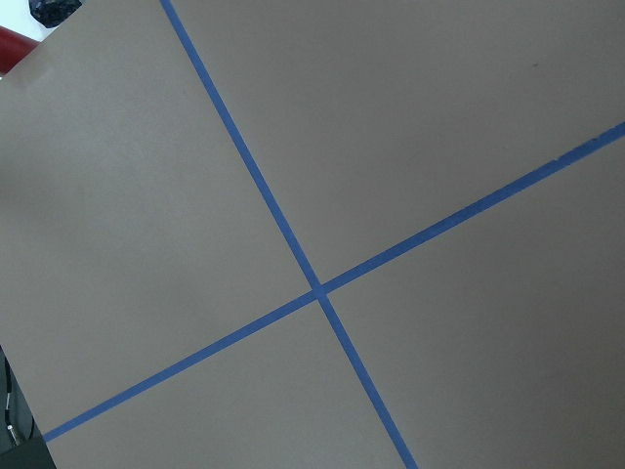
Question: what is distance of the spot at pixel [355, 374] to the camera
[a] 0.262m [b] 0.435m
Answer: b

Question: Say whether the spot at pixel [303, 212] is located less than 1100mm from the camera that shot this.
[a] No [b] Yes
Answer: b

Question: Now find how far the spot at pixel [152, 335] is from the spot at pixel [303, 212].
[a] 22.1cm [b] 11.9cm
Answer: a

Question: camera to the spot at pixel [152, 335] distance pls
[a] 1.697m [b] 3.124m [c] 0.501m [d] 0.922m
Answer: c

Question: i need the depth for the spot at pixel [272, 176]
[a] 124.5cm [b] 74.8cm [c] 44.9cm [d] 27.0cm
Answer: c

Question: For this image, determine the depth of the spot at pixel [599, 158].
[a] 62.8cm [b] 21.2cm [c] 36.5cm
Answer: c

